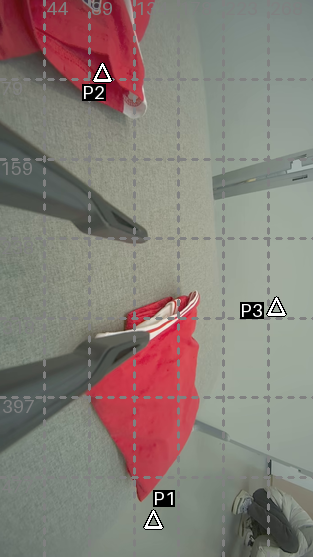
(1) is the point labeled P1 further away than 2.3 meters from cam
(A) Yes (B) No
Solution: B
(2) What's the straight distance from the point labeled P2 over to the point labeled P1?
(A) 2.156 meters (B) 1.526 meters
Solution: B
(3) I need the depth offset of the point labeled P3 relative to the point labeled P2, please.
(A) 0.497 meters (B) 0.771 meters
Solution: A
